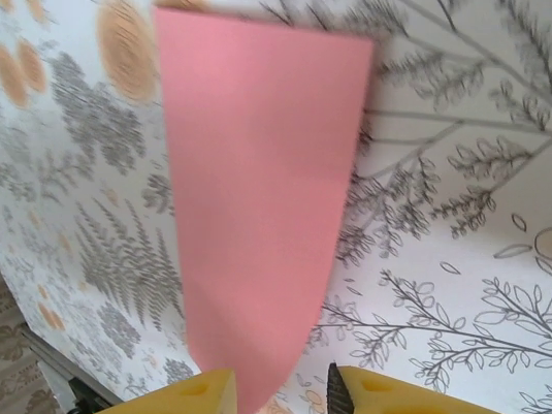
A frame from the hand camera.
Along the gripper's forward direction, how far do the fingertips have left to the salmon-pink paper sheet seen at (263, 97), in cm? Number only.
7.0
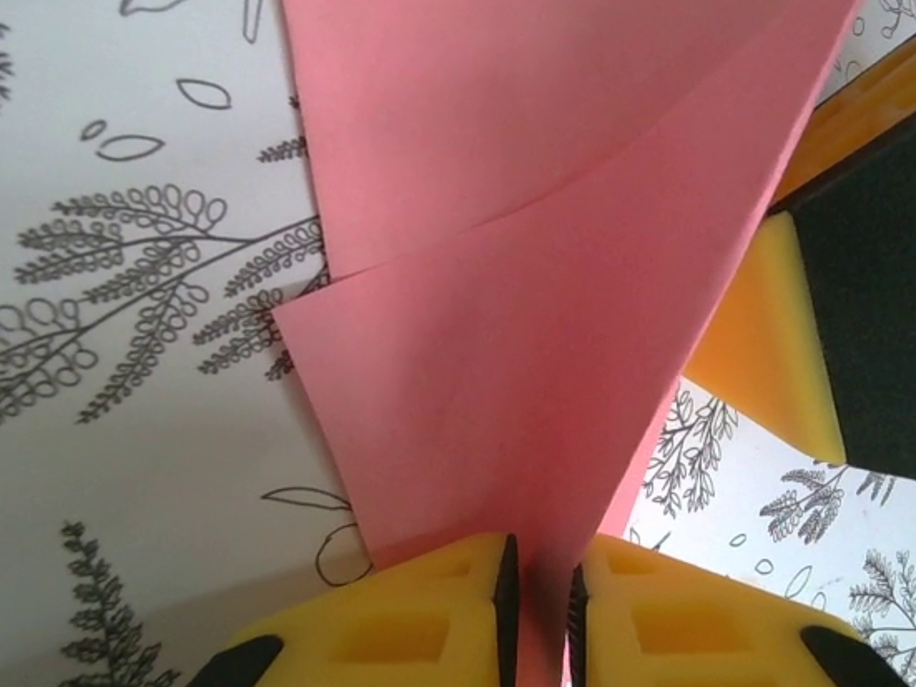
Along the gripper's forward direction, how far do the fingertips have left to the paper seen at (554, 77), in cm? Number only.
2.9
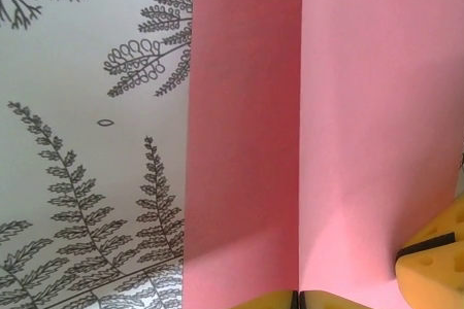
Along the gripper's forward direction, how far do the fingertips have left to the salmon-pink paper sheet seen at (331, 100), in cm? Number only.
3.7
